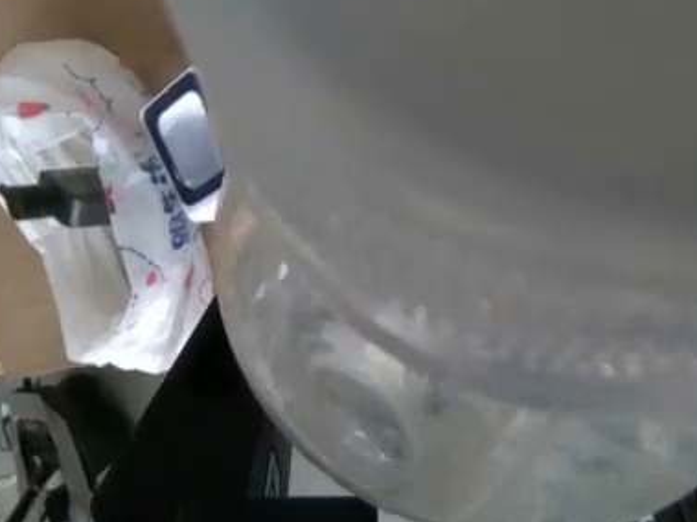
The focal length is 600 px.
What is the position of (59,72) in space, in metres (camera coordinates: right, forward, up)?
(-0.261, 0.564, 0.173)

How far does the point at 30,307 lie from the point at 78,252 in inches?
9.55

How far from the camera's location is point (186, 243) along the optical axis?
1.828ft

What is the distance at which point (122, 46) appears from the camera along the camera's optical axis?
0.663 metres

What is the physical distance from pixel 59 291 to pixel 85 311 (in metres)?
0.046

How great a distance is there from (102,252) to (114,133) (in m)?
0.223

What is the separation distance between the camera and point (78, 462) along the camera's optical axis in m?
1.873

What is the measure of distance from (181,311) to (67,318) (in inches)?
7.76

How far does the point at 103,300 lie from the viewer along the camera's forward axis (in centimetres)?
70.5

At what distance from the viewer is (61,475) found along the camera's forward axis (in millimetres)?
1971

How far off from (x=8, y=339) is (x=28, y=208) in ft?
1.663

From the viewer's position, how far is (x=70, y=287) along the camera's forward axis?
28.30 inches

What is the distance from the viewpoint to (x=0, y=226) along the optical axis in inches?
36.89

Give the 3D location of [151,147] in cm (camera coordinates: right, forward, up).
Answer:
(-17.2, 54.5, 10.1)

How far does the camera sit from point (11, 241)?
3.000ft

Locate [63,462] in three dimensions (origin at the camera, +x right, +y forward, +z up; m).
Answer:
(-0.863, 1.929, -0.615)

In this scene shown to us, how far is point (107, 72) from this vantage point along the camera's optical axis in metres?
0.577
